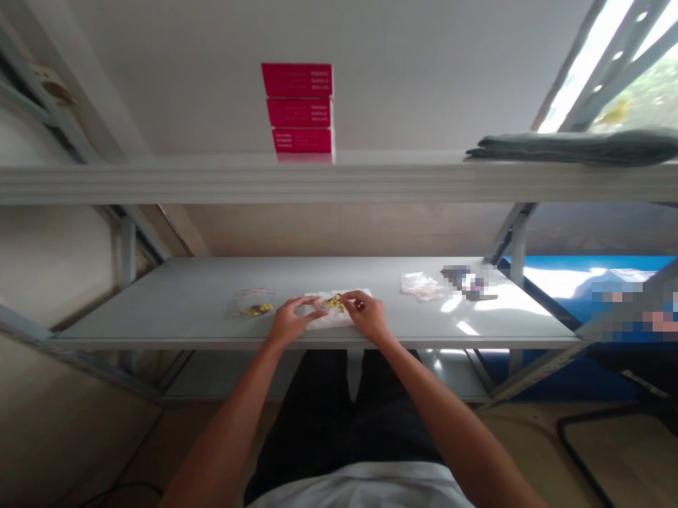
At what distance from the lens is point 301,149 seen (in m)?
0.43

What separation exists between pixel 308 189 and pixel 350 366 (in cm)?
79.4

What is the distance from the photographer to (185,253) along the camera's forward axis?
967 mm

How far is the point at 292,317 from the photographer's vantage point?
45.1 centimetres

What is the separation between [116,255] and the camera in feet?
2.34

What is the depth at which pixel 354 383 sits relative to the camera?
54.7cm

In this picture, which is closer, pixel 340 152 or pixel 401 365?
pixel 401 365

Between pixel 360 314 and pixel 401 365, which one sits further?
pixel 360 314

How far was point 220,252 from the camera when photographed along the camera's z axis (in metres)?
1.08

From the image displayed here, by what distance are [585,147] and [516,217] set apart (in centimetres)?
52.3

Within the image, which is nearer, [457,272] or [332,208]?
[457,272]

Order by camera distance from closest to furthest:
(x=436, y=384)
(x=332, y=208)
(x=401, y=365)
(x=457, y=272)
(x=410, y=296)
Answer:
(x=436, y=384)
(x=401, y=365)
(x=410, y=296)
(x=457, y=272)
(x=332, y=208)

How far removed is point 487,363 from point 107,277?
4.365ft

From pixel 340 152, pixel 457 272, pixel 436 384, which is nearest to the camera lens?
pixel 436 384

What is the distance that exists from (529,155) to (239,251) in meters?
1.10

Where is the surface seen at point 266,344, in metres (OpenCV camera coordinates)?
(-0.131, 0.220, 0.414)

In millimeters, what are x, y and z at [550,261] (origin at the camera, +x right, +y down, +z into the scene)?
(702, 31, 725)

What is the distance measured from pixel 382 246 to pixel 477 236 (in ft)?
1.48

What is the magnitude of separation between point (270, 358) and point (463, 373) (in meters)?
0.91

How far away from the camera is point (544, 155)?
22.6 cm

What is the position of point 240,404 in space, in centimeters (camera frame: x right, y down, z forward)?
(-14.8, 30.4, 34.5)

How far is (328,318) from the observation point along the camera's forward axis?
513mm

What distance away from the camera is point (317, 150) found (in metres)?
0.43
